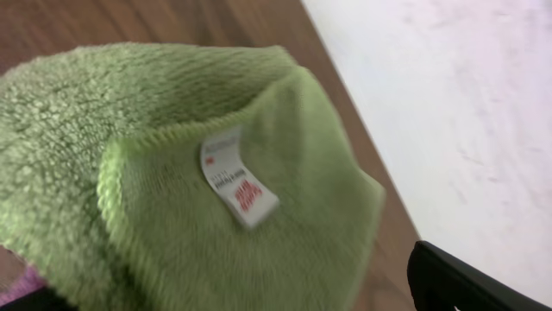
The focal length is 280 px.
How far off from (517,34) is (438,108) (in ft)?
0.253

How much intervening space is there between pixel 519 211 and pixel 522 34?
17.1 cm

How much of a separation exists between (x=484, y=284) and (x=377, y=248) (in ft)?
0.763

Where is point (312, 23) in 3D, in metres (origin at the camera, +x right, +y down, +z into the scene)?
(0.031, -0.119, 0.252)

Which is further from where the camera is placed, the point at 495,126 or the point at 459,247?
the point at 459,247

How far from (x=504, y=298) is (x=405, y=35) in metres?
0.232

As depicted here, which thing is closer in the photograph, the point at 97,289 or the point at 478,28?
the point at 97,289

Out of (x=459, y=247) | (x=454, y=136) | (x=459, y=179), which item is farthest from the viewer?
(x=459, y=247)

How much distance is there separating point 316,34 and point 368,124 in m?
0.105

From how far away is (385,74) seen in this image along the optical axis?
0.265m

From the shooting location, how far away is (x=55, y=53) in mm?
133

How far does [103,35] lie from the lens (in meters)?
0.146

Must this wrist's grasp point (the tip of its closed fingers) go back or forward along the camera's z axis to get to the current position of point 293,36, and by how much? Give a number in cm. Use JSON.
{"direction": "forward", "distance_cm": 13.9}

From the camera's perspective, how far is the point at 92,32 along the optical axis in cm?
14.3

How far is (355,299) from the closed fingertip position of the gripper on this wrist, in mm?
198

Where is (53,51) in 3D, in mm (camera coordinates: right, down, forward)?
(-108, -50, 132)

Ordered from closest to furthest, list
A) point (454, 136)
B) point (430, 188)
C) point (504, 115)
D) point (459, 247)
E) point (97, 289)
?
point (97, 289)
point (504, 115)
point (454, 136)
point (430, 188)
point (459, 247)

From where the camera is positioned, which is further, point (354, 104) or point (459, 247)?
point (459, 247)

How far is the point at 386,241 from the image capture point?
0.961 ft

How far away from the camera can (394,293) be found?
0.293 metres

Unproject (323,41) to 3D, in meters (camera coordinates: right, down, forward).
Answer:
(0.042, -0.106, 0.259)

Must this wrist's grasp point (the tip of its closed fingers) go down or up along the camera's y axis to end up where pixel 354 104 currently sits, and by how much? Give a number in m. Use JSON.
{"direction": "up", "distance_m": 0.085}

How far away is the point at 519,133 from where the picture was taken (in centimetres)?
23.4

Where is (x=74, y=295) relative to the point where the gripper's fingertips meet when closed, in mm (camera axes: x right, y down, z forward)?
(-45, -2, -33)

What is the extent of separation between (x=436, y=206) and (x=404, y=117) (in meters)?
0.120

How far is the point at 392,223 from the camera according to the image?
0.303 metres

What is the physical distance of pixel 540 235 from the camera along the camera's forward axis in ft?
0.903
